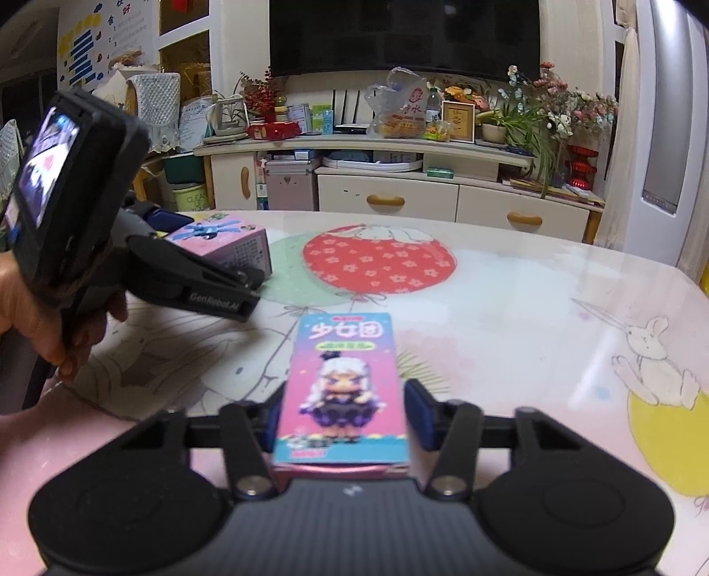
Which has the larger depth value, the surface at x=487, y=53 or the surface at x=311, y=410?
the surface at x=487, y=53

What's the camera's distance to the surface at x=237, y=337?
19.9 cm

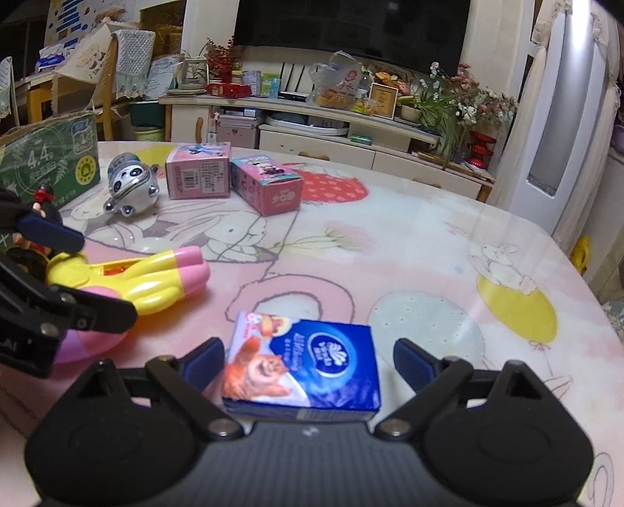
Which has the larger depth value, the surface at x=151, y=197 or the surface at x=359, y=115?
the surface at x=359, y=115

What's the camera's distance to the surface at x=534, y=150?
89.7 cm

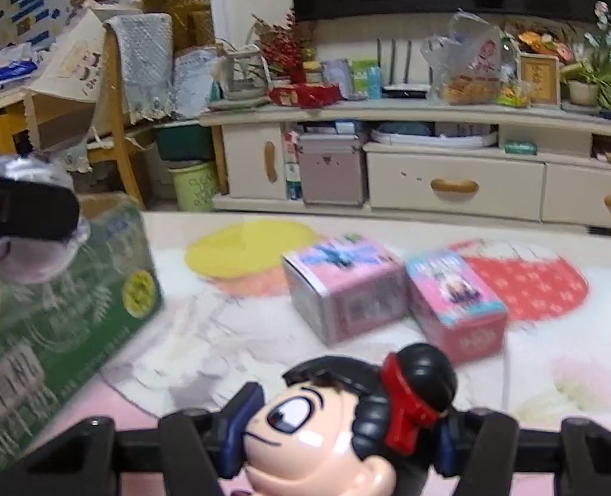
Which has the larger depth value, the surface at x=274, y=4 or the surface at x=428, y=171?
the surface at x=274, y=4

What's the camera's distance to the surface at x=30, y=227?
13.3 cm

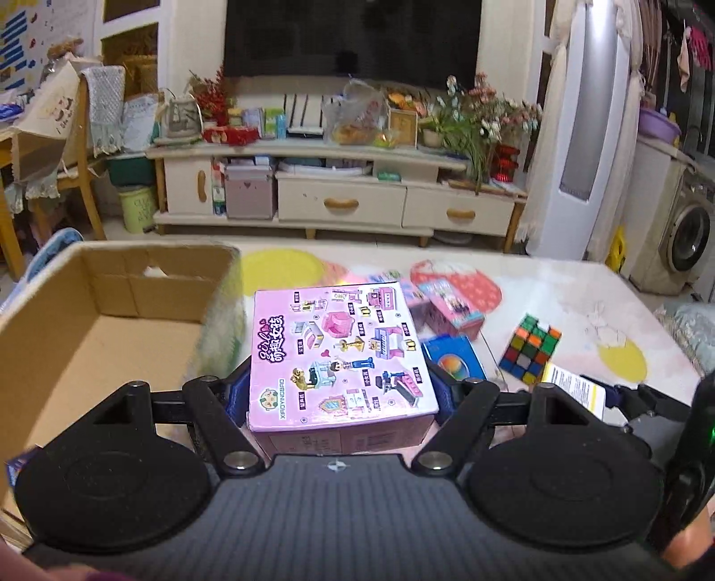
What's the camera's distance to the surface at x=528, y=101?
124.3 cm

